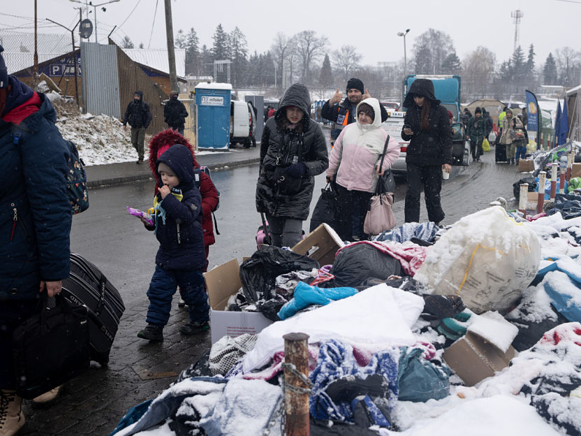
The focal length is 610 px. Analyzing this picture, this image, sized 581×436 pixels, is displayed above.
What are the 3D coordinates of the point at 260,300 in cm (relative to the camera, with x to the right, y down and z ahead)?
(-20, 55, 411)

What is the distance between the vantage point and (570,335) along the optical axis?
3.25m

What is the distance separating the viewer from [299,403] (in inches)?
85.1

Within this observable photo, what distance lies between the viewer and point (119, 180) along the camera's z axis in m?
14.2

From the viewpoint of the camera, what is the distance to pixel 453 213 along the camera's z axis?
10167 millimetres

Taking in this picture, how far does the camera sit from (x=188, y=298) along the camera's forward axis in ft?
15.3

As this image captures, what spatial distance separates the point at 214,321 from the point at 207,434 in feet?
4.00

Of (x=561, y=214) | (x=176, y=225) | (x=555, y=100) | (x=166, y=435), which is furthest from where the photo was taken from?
(x=555, y=100)

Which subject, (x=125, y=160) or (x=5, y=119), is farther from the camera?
(x=125, y=160)

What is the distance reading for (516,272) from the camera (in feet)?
12.2

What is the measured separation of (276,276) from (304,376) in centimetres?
230

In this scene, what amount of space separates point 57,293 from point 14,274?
300 millimetres

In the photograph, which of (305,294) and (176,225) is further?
(176,225)

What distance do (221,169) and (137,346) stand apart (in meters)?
13.2

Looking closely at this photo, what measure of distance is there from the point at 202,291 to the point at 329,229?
3.98 feet

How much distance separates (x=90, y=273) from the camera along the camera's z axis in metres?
4.09

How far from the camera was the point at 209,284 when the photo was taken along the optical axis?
4282 millimetres

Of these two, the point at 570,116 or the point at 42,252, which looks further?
the point at 570,116

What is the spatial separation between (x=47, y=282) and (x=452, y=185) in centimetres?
1231

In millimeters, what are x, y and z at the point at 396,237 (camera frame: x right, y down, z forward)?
(947, 171, 5382)

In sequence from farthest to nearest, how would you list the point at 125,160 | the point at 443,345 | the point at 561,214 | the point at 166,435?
the point at 125,160, the point at 561,214, the point at 443,345, the point at 166,435

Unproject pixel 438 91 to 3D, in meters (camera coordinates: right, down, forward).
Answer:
(5.04, -4.28, 20.52)

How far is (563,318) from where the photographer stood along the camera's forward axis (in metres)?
3.68
